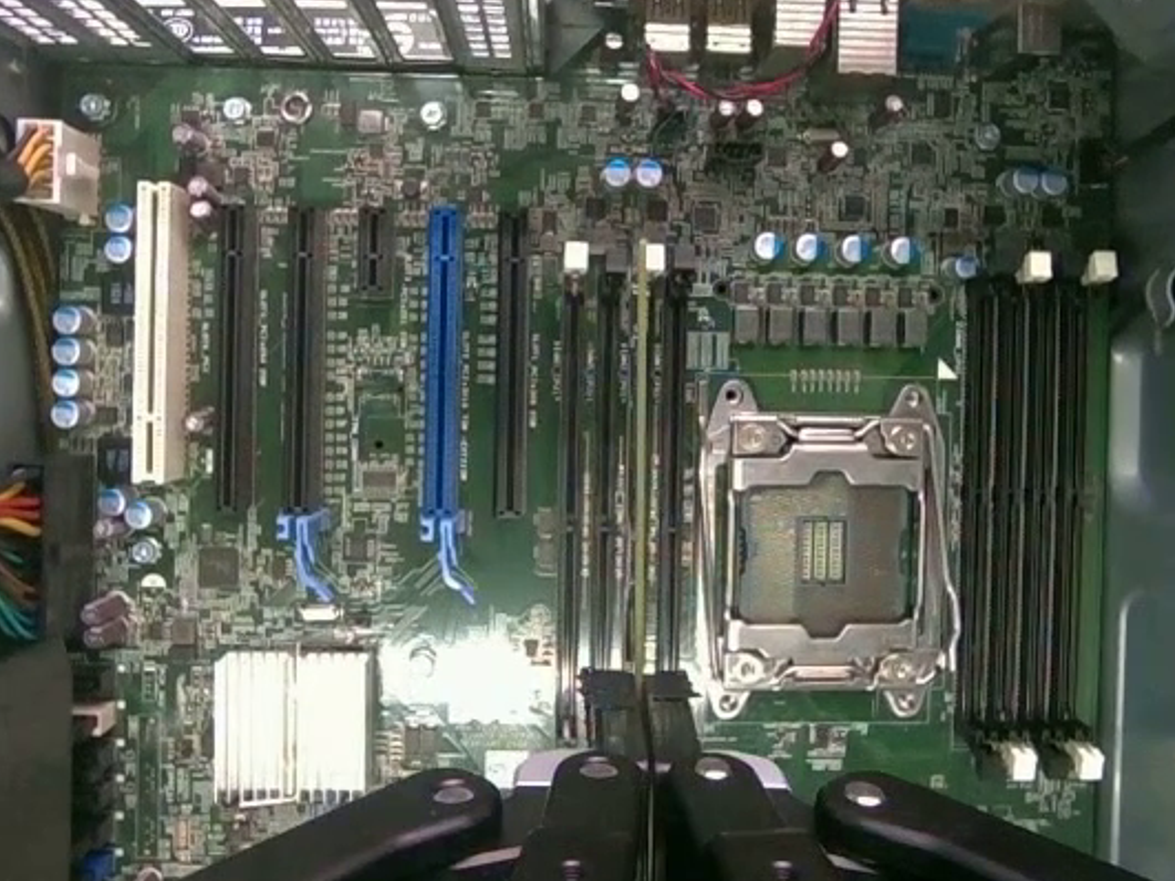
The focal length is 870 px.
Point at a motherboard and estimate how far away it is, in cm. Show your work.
Pixel: (487, 388)
Edges: (97, 470), (1103, 440)
Size in pixels = √((1103 - 97)² + (470 - 440)²) = 1006 px
True size ≈ 30.9 cm
Distance = focal length · true size / size in pixels = 870 · 30.9 / 1006 = 26.7 cm
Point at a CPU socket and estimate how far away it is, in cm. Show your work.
Pixel: (826, 585)
Edges: (827, 418), (830, 688)
Size in pixels = √((830 - 827)² + (688 - 418)²) = 270 px
True size ≈ 8.2 cm
Distance = focal length · true size / size in pixels = 870 · 8.2 / 270 = 26.4 cm
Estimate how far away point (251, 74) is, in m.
0.262
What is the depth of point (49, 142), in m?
0.235
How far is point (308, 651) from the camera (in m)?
0.261
